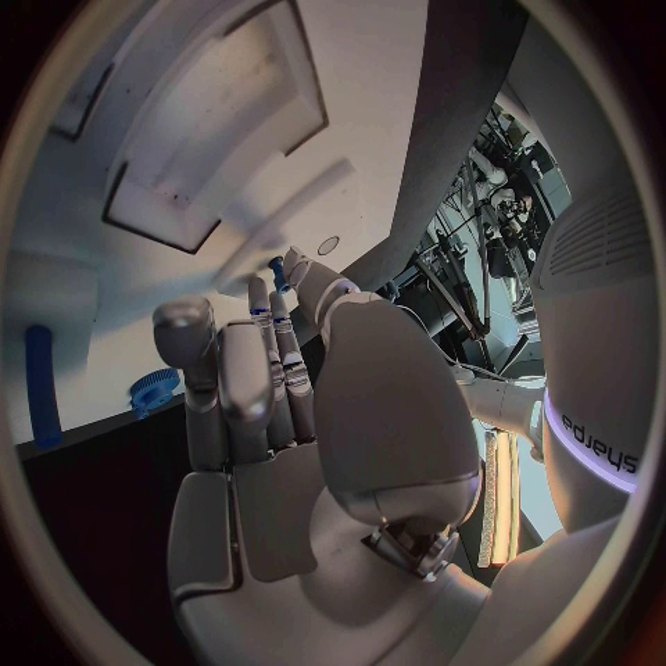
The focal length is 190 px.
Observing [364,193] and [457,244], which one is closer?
[364,193]

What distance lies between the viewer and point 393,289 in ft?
4.214

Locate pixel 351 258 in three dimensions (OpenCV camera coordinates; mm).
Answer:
(32, -77, 236)

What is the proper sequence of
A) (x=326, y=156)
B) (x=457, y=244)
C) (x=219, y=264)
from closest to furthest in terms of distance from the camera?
(x=326, y=156)
(x=219, y=264)
(x=457, y=244)

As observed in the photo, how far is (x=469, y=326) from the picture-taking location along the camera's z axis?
573mm

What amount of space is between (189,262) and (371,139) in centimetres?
11.9

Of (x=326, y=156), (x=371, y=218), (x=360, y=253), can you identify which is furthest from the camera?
(x=360, y=253)

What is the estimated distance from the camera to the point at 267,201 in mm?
87

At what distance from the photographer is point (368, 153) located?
9.4cm

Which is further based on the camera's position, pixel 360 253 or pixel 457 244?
pixel 457 244

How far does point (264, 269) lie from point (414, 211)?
0.216 metres

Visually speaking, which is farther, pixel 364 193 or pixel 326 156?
pixel 364 193

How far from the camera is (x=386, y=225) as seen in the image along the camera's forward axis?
21.0cm

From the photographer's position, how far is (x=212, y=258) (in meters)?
0.096

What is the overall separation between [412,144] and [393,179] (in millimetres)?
31

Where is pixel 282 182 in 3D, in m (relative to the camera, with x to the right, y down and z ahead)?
(-0.023, -0.061, 0.082)

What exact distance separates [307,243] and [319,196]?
41 mm

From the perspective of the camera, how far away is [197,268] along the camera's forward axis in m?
0.093

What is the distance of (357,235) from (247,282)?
0.118m

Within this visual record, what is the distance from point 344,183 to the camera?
0.330ft

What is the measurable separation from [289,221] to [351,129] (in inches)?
2.18

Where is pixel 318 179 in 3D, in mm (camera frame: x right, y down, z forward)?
(-5, -70, 93)

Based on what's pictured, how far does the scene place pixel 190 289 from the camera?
0.102 meters
